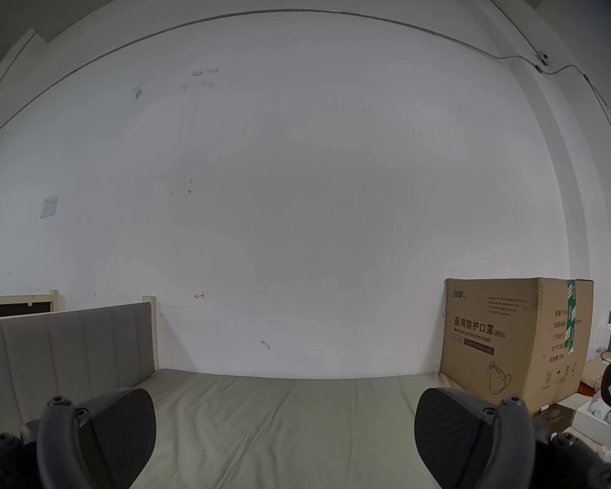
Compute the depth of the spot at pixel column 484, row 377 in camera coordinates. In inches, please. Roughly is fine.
Its depth is about 28 inches.
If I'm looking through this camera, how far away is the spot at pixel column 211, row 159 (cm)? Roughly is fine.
I'd estimate 121 centimetres.
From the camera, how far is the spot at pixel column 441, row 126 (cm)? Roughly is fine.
About 129 centimetres.
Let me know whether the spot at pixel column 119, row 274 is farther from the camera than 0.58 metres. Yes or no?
yes
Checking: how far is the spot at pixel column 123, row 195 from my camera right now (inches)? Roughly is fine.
The spot at pixel column 123, row 195 sits about 46 inches away.
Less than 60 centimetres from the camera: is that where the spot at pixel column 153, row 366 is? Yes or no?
no
